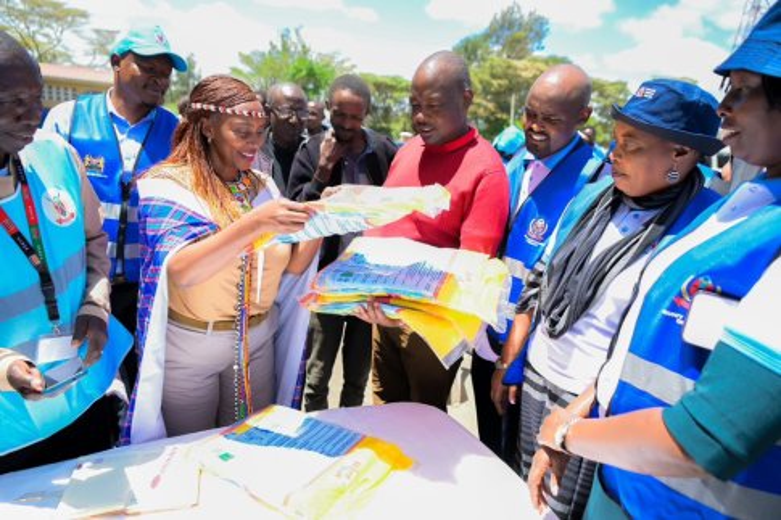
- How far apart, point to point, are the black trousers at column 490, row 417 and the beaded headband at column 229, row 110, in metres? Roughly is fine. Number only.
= 1.1
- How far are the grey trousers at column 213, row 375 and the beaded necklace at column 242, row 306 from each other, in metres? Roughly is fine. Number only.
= 0.2
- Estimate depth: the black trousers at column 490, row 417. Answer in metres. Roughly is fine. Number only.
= 1.8
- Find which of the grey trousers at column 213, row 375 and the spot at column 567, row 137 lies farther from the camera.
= spot at column 567, row 137
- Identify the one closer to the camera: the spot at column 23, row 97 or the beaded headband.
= spot at column 23, row 97
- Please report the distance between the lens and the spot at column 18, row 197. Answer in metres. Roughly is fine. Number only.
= 1.1
